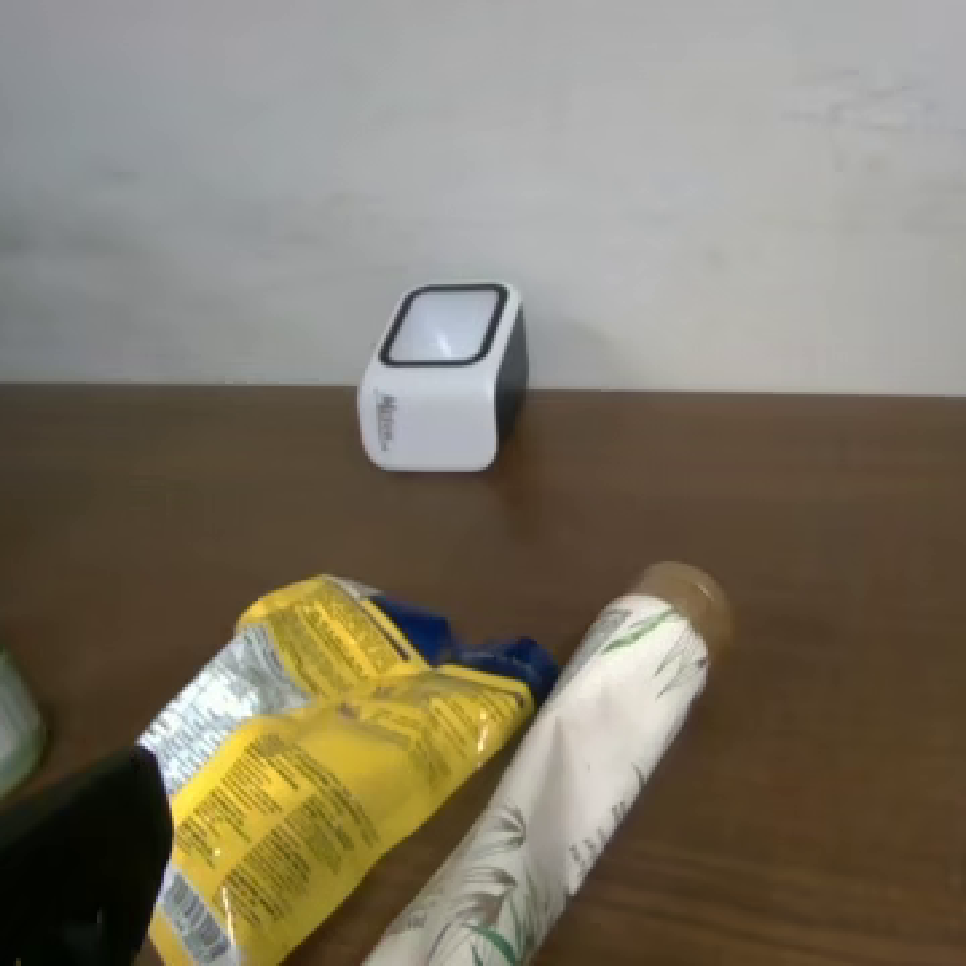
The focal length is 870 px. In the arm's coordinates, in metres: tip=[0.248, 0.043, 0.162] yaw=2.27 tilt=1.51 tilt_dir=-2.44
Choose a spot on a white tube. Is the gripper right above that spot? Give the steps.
White tube: at (484, 910)
Spot straight below the gripper: below the picture
Offset right in the picture ≈ -0.038 m
Offset up in the picture ≈ 0.075 m
Picture right, in the arm's axes = (cos(yaw), sin(yaw)) = (cos(2.27), sin(2.27)) = (-0.644, 0.765)
Picture up, in the arm's axes = (-sin(yaw), cos(yaw)) = (-0.765, -0.644)
Move = offset right × picture right + offset up × picture up = -0.038 × (-0.644, 0.765) + 0.075 × (-0.765, -0.644) = (-0.033, -0.077) m
Goal = tip + move = (0.248, 0.043) + (-0.033, -0.077) = (0.215, -0.034) m
Length of the move = √((-0.033)² + (-0.077)²) = 0.084 m
Lined up (within 0.02 m)? 0.084 ≥ 0.02, so no
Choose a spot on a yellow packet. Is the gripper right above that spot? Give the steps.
Yellow packet: at (328, 768)
Spot straight below the gripper: below the picture
Offset right in the picture ≈ -0.105 m
Offset up in the picture ≈ 0.148 m
Picture right, in the arm's axes = (cos(yaw), sin(yaw)) = (cos(2.27), sin(2.27)) = (-0.644, 0.765)
Picture up, in the arm's axes = (-sin(yaw), cos(yaw)) = (-0.765, -0.644)
Move = offset right × picture right + offset up × picture up = -0.105 × (-0.644, 0.765) + 0.148 × (-0.765, -0.644) = (-0.046, -0.176) m
Goal = tip + move = (0.248, 0.043) + (-0.046, -0.176) = (0.202, -0.133) m
Length of the move = √((-0.046)² + (-0.176)²) = 0.182 m
Lined up (within 0.02 m)? 0.182 ≥ 0.02, so no
